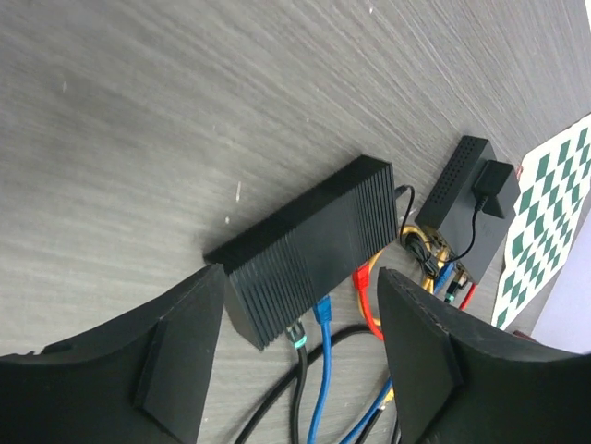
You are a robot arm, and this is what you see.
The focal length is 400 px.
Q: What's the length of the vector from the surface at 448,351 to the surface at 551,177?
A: 637 millimetres
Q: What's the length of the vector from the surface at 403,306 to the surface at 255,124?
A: 153 millimetres
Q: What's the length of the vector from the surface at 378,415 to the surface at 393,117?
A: 332 millimetres
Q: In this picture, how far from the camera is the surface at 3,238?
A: 166 millimetres
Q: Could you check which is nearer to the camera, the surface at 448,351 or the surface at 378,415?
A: The surface at 448,351
